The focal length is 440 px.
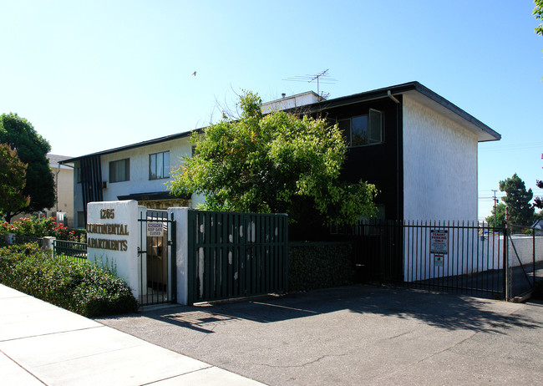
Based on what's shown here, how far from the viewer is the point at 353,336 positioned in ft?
22.7

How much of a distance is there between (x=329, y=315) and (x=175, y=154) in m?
15.3

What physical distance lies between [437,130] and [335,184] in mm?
6235

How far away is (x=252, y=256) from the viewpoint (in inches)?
405

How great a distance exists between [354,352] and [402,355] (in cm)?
63

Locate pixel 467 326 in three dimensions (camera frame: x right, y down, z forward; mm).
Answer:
(3453, 2348, 7707)

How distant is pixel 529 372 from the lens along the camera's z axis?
5340 millimetres

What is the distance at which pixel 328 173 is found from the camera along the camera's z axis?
11047 millimetres

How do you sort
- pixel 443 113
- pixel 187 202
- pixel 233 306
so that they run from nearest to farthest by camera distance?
1. pixel 233 306
2. pixel 443 113
3. pixel 187 202

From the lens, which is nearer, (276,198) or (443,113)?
(276,198)

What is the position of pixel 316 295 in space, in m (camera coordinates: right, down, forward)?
(1.12, 2.57, 10.96)

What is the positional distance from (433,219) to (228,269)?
927 cm

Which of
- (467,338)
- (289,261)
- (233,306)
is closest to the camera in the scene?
(467,338)

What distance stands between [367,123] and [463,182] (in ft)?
20.6

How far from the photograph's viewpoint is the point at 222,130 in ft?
39.2

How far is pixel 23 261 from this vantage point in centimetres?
1152

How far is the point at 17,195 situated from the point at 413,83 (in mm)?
18410

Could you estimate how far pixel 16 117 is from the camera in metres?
35.2

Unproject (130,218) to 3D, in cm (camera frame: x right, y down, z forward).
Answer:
(-280, 51, 870)

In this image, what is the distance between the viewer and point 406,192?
46.4 feet

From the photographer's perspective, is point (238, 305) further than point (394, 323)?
Yes

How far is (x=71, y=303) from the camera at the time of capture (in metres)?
8.34

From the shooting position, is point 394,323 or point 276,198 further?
point 276,198
